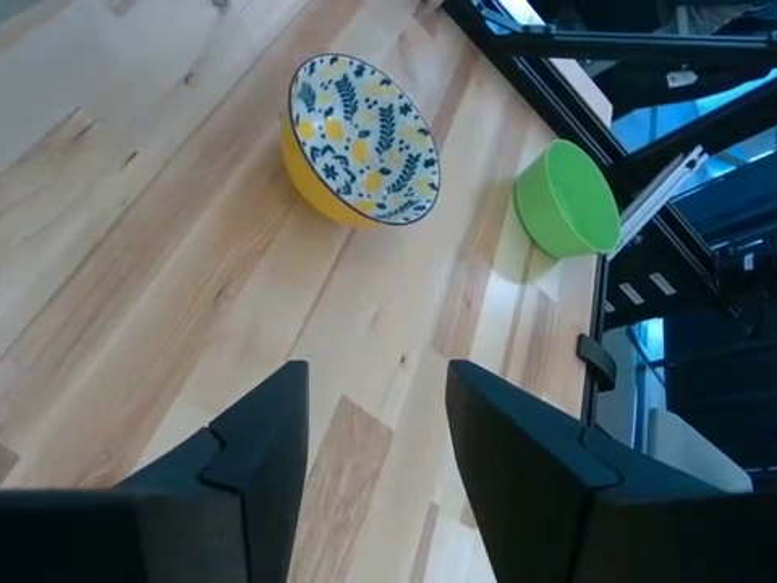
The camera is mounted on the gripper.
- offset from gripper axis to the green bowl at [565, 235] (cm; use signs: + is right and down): (20, 6)
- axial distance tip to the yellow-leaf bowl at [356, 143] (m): 0.30
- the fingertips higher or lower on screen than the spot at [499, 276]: lower
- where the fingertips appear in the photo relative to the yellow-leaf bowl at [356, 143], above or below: below
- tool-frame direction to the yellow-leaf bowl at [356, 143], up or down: up
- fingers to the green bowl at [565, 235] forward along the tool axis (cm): 38
